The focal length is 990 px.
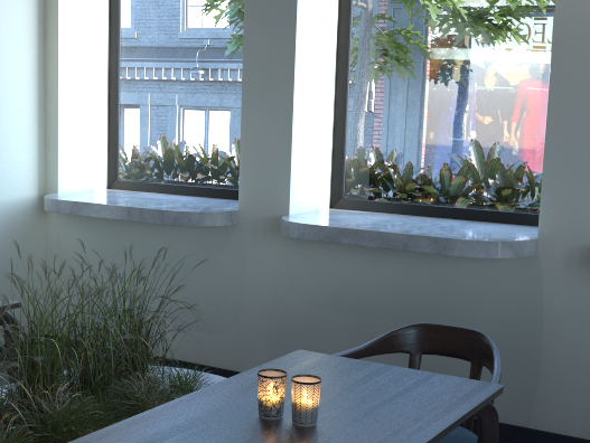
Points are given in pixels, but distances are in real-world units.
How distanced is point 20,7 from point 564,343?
3549 mm

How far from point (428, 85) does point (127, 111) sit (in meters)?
2.02

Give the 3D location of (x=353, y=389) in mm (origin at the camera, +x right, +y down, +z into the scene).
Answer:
(168, 490, 2884)

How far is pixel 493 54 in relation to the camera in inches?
203

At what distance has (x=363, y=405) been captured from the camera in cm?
273

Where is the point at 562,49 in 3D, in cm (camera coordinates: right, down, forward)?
(118, -76, 451)

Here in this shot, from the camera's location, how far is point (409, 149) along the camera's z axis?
17.8 feet

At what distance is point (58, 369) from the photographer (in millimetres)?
3221

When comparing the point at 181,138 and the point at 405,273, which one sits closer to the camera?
the point at 405,273

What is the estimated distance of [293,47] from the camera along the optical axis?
5146 millimetres

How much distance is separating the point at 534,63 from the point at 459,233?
1014mm

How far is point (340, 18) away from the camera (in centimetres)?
553

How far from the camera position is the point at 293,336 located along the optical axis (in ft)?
17.4

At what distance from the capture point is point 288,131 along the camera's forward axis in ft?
17.1

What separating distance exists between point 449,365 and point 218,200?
1762 millimetres

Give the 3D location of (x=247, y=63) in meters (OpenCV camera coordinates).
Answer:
(-0.25, -0.84, 5.28)

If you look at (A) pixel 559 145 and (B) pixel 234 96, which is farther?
(B) pixel 234 96

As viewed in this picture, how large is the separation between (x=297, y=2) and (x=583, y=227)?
71.4 inches

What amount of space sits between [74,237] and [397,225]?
6.94 feet

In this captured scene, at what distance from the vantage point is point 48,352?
3.35 metres

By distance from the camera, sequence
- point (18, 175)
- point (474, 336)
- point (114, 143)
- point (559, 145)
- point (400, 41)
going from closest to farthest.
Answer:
point (474, 336) → point (559, 145) → point (400, 41) → point (18, 175) → point (114, 143)

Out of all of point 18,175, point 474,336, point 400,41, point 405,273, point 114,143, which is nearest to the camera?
point 474,336

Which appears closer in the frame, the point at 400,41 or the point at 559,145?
the point at 559,145
